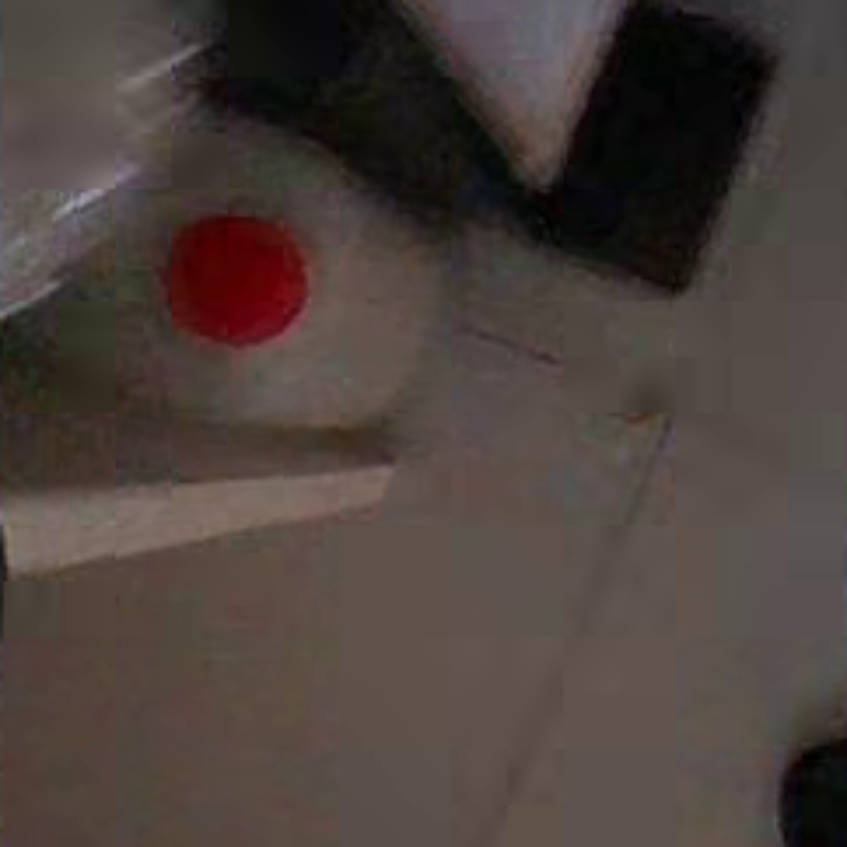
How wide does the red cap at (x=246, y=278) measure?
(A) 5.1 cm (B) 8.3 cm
A

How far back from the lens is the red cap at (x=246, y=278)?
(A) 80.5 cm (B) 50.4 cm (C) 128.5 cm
B

